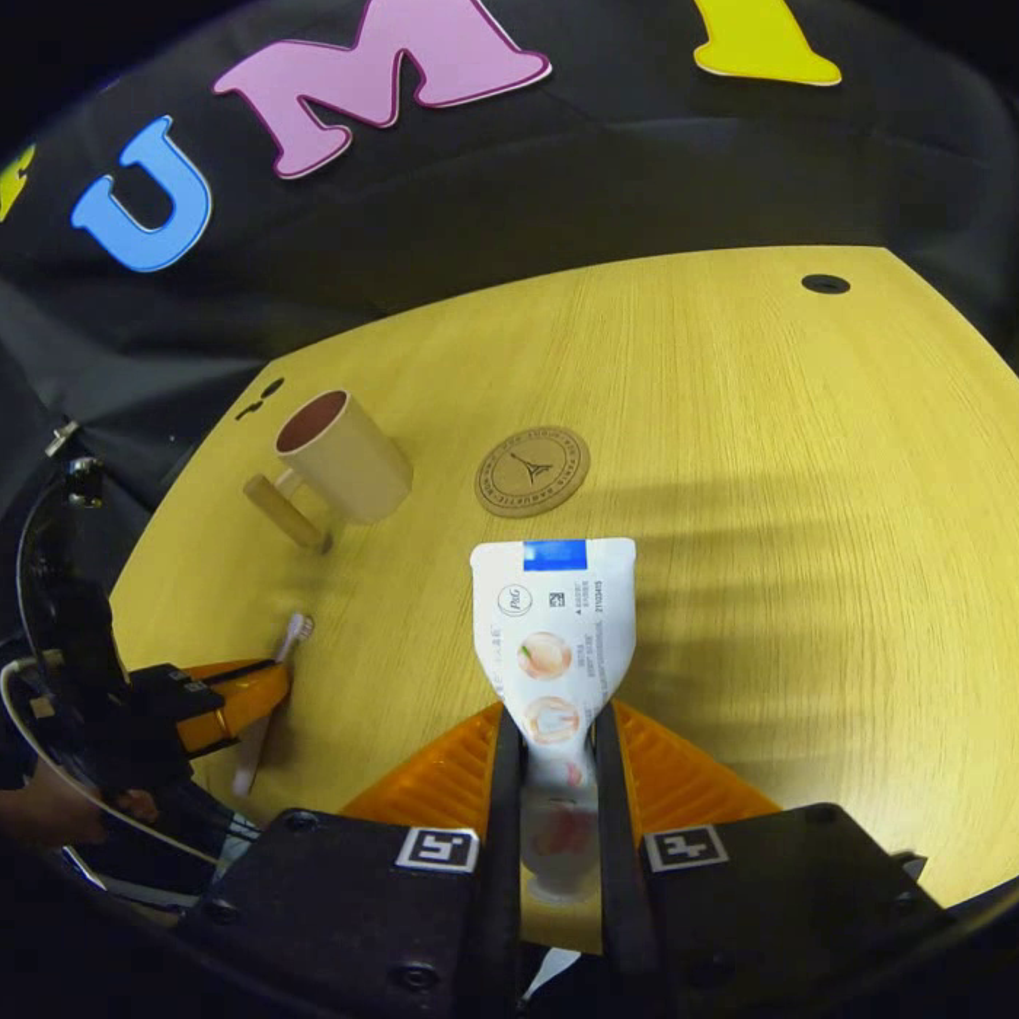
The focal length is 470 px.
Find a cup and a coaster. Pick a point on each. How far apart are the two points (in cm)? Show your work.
Cup: pixel (339, 456), depth ≈ 33.1 cm
Coaster: pixel (533, 470), depth ≈ 35.8 cm
Gap in the image plane ≈ 14.9 cm
Depth gap = 35.8 - 33.1 = 2.7 cm
Straight-line distance = √(gap in the image plane² + depth gap²) = √(14.9² + 2.7²) = 15.1 cm
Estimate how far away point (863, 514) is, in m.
0.241
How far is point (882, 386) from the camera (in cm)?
29.1
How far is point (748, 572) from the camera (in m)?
0.250
